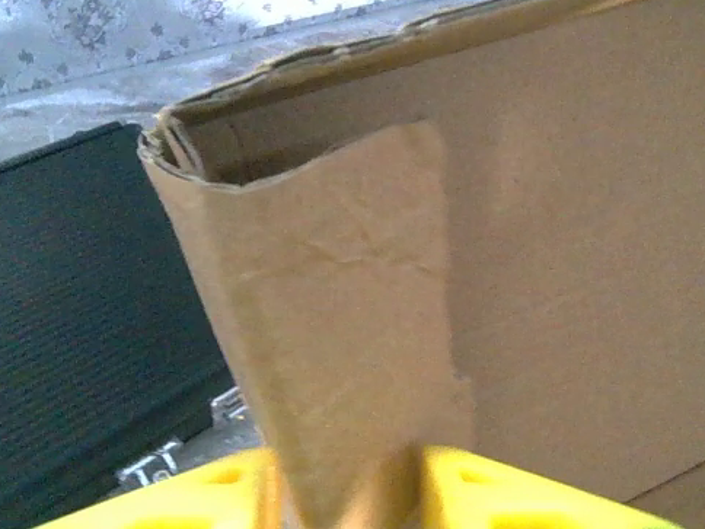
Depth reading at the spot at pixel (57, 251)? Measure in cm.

31.5 cm

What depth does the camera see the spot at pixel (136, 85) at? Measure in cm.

50.2 cm

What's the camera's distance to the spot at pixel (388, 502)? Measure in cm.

9.3 cm

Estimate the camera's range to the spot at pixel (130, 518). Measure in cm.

6.8 cm

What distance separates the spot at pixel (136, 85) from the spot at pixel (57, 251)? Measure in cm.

24.2 cm

